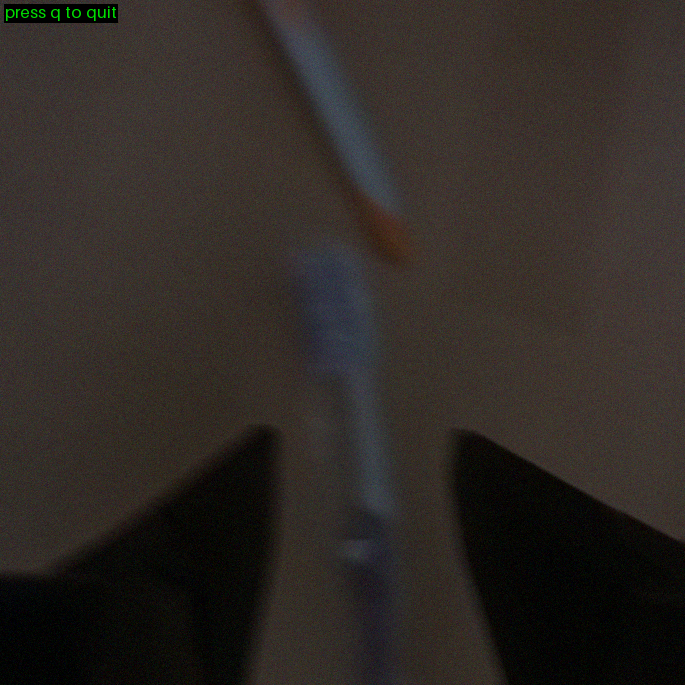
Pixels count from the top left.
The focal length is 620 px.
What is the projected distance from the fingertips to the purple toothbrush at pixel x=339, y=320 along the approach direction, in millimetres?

53 millimetres

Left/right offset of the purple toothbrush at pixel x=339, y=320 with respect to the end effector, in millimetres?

left: 2 millimetres

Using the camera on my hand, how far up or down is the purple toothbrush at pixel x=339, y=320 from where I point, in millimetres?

up: 8 millimetres

